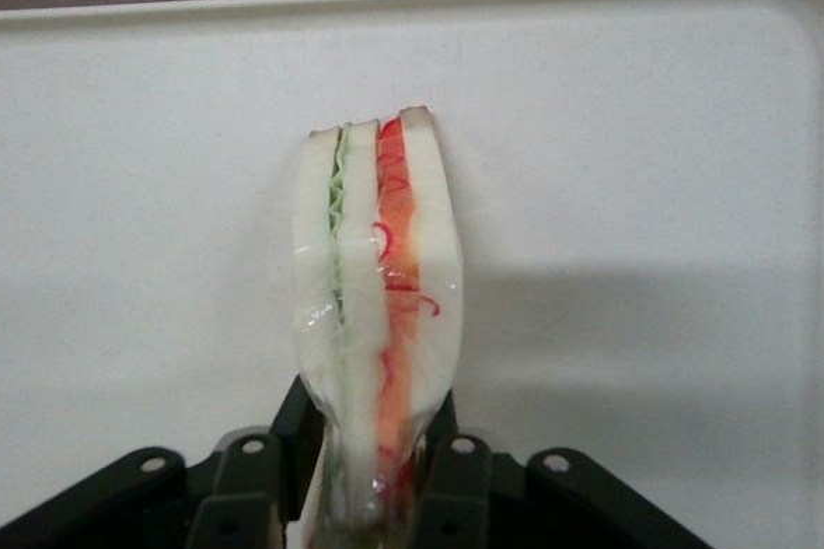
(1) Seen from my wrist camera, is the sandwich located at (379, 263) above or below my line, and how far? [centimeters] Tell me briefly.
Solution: A correction of 4.7 centimeters up.
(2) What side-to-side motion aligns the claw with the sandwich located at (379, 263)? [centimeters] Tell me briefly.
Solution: My estimate is 0.3 centimeters to the right.
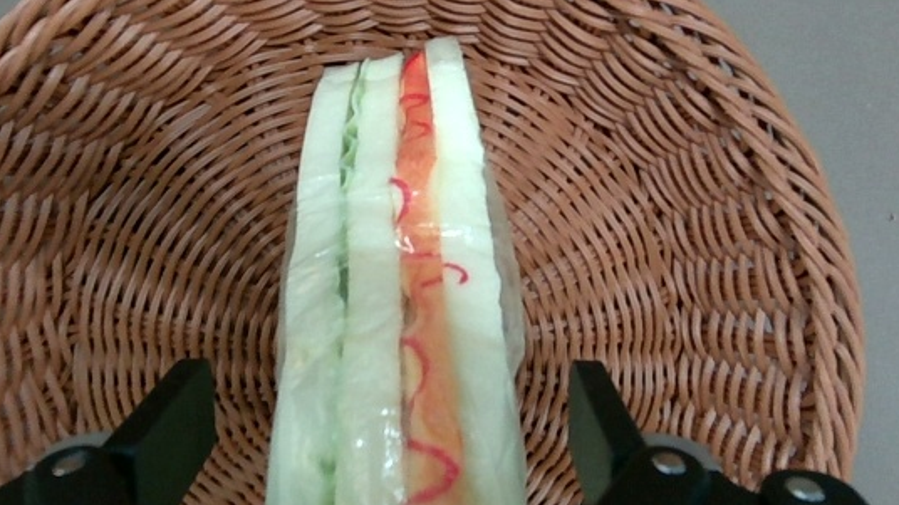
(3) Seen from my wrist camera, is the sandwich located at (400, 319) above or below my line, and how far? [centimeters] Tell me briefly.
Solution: A correction of 2.4 centimeters up.
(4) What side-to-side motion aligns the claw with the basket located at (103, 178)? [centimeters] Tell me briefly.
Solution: My estimate is 10.4 centimeters to the left.
